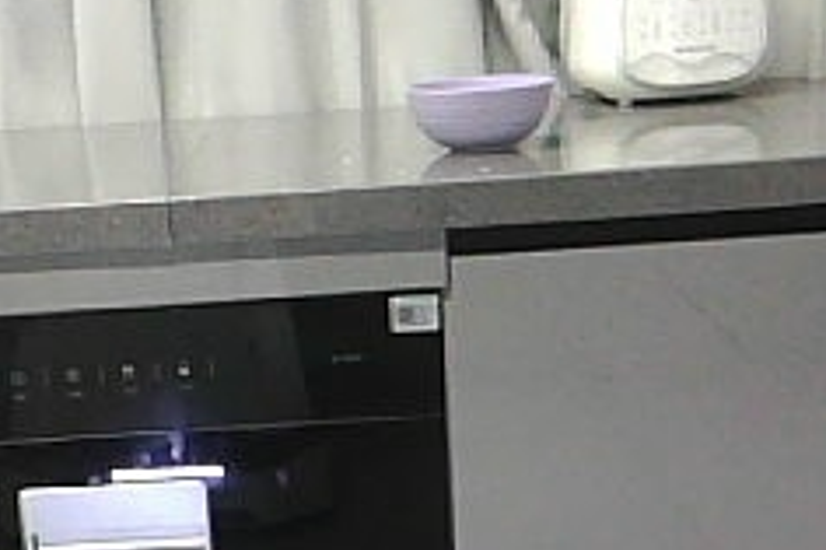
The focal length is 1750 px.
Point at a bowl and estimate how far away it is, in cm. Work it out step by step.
Pixel: (467, 113)
Edge pixels: (414, 112), (544, 112)
Size in pixels = 544 − 414 = 130 px
Actual size ≈ 11.4 cm
Distance = focal length × actual size / size in pixels = 1750 × 11.4 / 130 = 153.5 cm
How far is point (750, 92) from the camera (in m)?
1.889
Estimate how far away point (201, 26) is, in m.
2.015
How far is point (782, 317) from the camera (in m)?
1.468
